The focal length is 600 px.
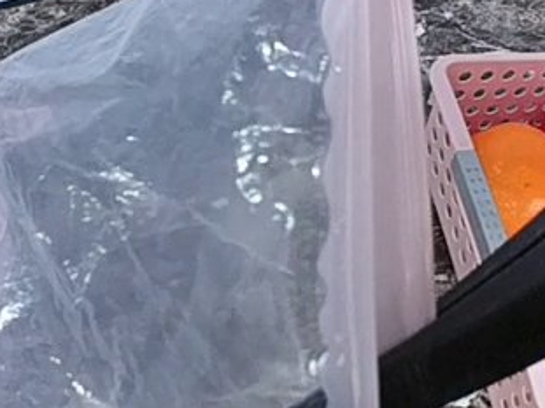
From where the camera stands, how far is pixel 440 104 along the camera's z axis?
12.06 inches

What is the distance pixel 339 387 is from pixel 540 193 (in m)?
0.249

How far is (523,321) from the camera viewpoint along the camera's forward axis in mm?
74

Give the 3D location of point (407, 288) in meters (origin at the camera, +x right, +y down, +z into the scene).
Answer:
(0.023, 0.014, 0.099)

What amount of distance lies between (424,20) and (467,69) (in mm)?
145

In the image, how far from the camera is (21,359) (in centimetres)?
29.7

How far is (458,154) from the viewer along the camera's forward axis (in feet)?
0.951

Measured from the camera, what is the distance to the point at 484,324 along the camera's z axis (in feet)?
0.257

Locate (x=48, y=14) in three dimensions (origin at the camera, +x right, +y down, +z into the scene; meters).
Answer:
(-0.180, -0.154, 0.448)

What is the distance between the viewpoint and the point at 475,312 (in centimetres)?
8.2

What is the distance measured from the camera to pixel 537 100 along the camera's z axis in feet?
1.177

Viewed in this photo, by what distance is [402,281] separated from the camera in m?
0.098

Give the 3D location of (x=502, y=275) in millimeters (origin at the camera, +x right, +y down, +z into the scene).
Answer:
(35, 11, 87)

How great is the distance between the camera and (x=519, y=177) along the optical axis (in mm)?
304
